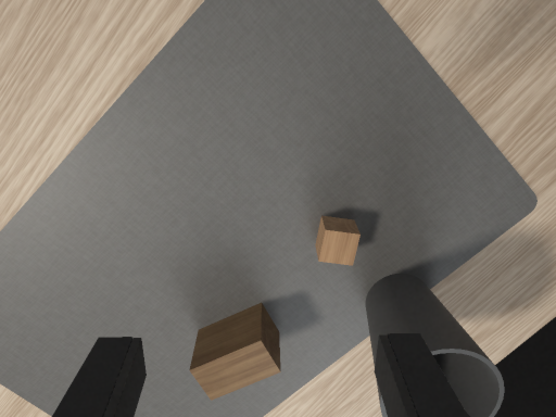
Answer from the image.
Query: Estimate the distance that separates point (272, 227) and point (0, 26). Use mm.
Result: 226 millimetres
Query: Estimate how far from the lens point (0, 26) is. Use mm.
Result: 301 millimetres
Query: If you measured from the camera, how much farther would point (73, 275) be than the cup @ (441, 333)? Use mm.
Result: 82 millimetres
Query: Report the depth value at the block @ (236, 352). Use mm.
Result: 343 millimetres
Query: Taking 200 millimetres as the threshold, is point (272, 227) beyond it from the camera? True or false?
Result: true
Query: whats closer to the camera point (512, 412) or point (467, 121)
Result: point (467, 121)
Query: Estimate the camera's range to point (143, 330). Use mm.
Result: 392 millimetres
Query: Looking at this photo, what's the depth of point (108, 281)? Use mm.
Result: 374 millimetres
